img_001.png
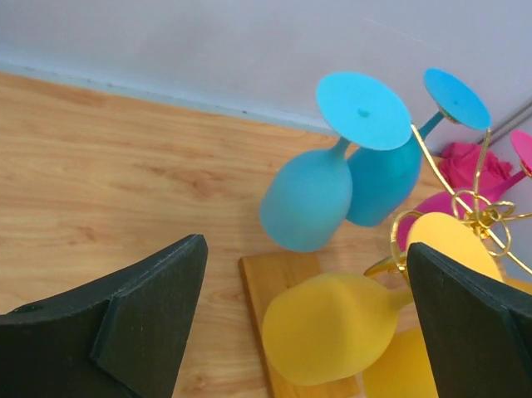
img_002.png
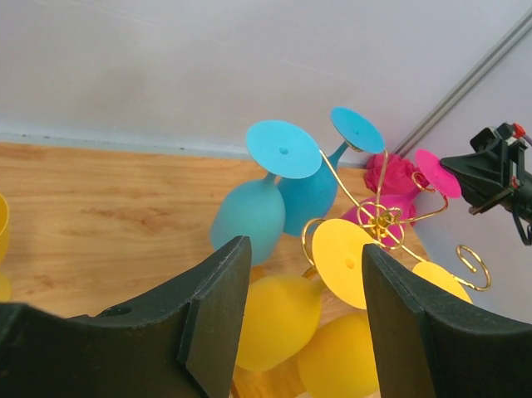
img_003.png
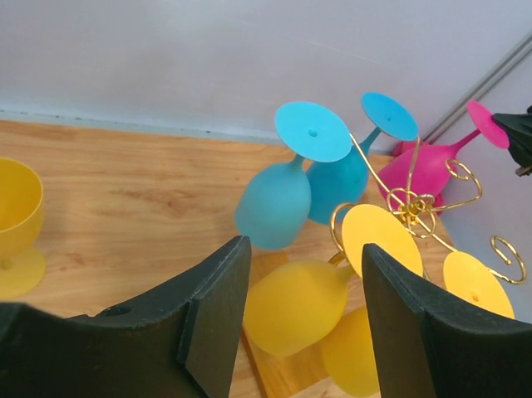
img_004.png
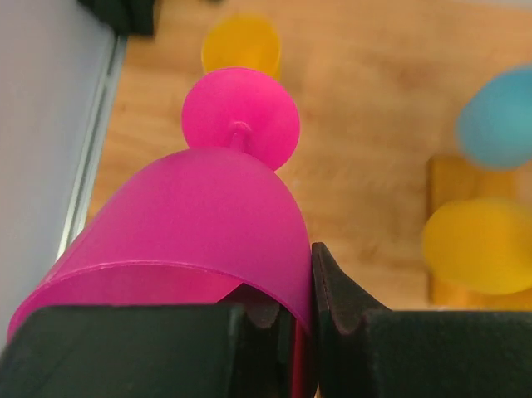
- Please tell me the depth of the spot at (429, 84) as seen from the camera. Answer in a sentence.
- From the look of it, the spot at (429, 84) is 52.3 centimetres from the camera.
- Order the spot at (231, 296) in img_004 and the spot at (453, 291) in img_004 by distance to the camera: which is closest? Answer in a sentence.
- Looking at the spot at (231, 296) in img_004 and the spot at (453, 291) in img_004, the camera sits closer to the spot at (231, 296) in img_004.
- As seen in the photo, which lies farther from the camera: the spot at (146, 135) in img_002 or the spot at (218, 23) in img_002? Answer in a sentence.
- Between the spot at (218, 23) in img_002 and the spot at (146, 135) in img_002, the one that lies farther from the camera is the spot at (146, 135) in img_002.
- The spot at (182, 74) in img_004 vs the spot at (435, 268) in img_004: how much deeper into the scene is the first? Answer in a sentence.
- Depth-wise, the spot at (182, 74) in img_004 exceeds the spot at (435, 268) in img_004 by 24.6 centimetres.
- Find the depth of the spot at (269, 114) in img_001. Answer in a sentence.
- The distance between the lens and the spot at (269, 114) in img_001 is 70.0 centimetres.
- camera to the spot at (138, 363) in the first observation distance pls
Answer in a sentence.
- Looking through the camera, the spot at (138, 363) in the first observation is about 9.7 centimetres away.
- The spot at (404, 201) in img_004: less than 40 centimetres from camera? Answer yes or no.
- no
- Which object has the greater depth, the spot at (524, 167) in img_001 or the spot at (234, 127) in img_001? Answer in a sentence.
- From the camera's viewpoint, the farther of the spot at (524, 167) in img_001 and the spot at (234, 127) in img_001 is the spot at (234, 127) in img_001.
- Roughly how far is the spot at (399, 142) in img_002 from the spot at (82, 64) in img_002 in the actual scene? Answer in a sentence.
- As the crow flies, the spot at (399, 142) in img_002 to the spot at (82, 64) in img_002 is 79.8 centimetres.
